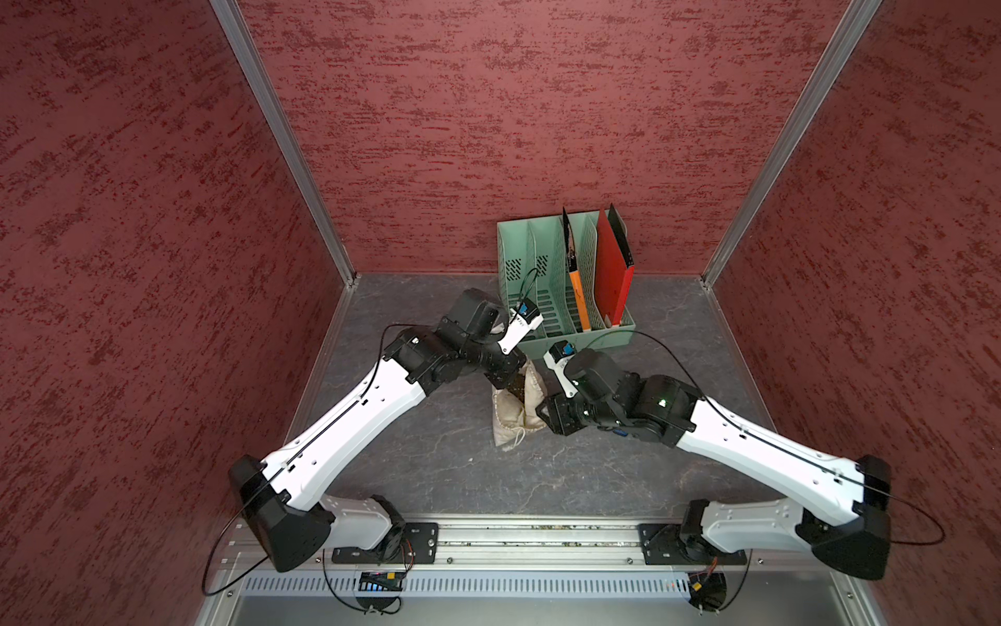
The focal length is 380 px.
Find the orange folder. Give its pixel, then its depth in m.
(568, 232), 0.902 m
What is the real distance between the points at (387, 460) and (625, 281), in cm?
68.0
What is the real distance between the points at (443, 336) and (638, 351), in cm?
68.9
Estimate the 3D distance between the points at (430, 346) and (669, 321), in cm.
86.4
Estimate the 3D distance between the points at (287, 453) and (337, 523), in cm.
15.1
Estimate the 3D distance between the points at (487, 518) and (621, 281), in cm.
59.0
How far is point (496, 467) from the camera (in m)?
0.854
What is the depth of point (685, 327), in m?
1.113
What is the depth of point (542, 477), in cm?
84.3
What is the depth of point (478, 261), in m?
1.236
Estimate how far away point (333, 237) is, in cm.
112.1
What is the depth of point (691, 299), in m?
1.190
